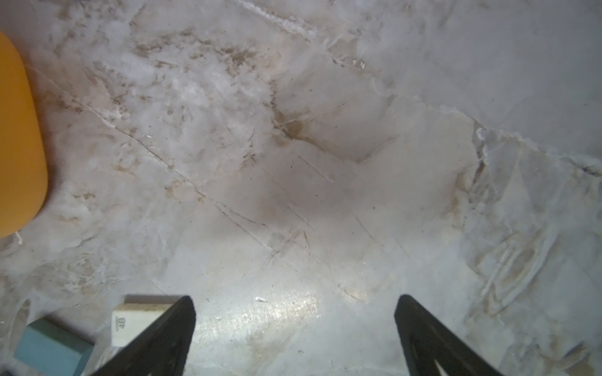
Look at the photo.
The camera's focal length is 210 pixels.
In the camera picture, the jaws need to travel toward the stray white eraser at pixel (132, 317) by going down.
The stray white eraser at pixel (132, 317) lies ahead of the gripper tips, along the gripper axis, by 1.1 inches.
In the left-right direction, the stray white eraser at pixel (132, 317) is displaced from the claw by 4.5 inches left.
